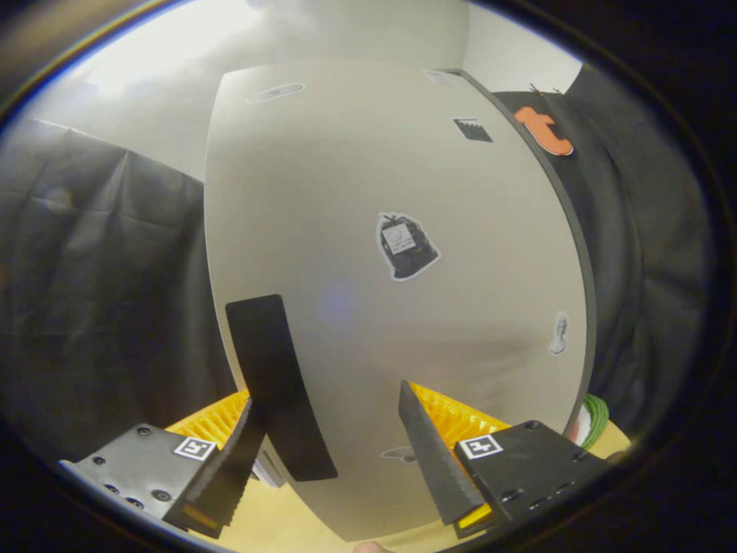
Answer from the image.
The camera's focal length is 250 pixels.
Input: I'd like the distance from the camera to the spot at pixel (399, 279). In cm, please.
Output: about 15.3 cm
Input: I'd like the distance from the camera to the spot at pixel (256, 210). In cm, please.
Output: about 15.5 cm
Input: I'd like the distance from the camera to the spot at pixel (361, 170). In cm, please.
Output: about 16.7 cm
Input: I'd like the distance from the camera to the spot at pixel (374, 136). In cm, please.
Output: about 17.5 cm
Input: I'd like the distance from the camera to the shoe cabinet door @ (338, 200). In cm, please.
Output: about 16.1 cm
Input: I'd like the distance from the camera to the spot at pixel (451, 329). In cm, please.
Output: about 14.9 cm
